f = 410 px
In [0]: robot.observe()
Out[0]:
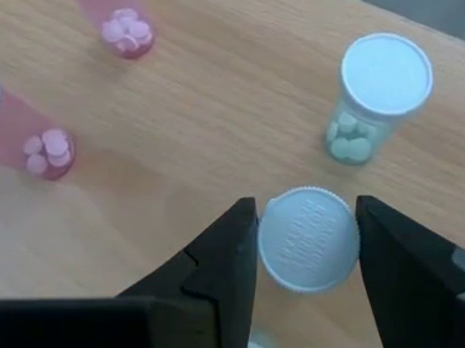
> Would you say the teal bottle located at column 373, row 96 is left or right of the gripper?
right
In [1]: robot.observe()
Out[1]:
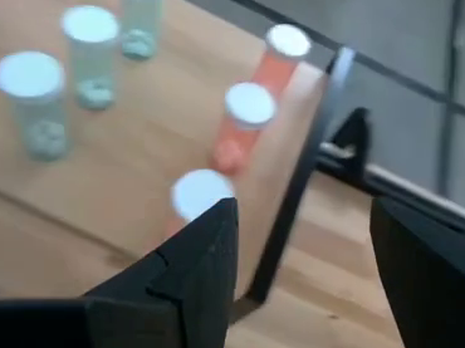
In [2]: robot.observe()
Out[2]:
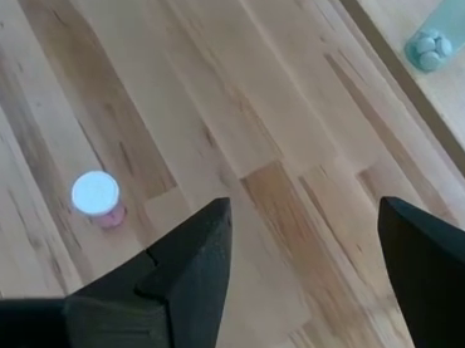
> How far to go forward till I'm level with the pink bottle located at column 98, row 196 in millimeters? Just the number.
118
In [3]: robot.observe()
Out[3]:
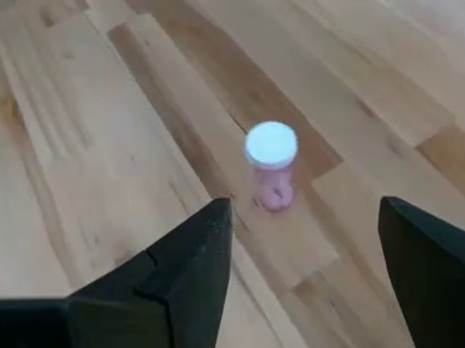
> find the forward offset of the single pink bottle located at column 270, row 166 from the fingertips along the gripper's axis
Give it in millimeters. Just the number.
94
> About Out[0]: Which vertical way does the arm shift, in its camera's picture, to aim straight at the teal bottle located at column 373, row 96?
up
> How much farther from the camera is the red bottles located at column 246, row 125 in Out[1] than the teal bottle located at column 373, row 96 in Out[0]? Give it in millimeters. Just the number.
96
